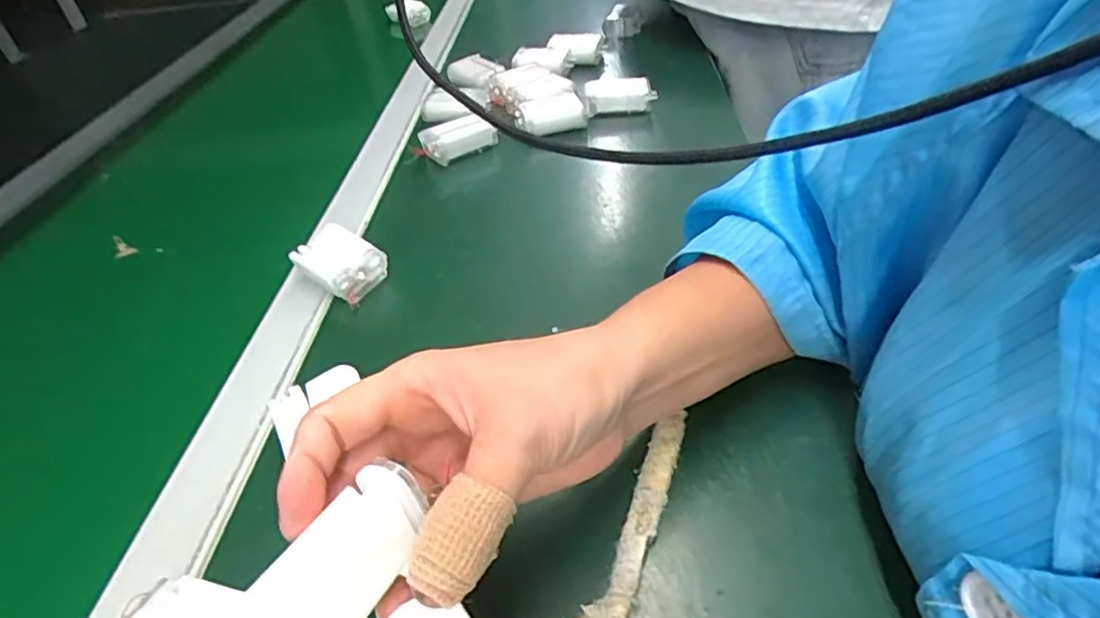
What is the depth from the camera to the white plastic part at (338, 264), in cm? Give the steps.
Edges: (311, 237), (376, 286)
Physical size across the view ≈ 5.4 cm
Apparent size = sqrt((376 - 311)^2 + (286 - 237)^2) = 81 px
Focal length ≈ 620 px
Distance = focal length * physical size / apparent size = 620 * 5.4 / 81 = 41.3 cm
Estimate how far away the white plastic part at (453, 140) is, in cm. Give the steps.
Edges: (425, 155), (493, 126)
Physical size across the view ≈ 6.3 cm
Apparent size = sqrt((493 - 425)^2 + (155 - 126)^2) = 74 px
Distance = focal length * physical size / apparent size = 620 * 6.3 / 74 = 52.8 cm
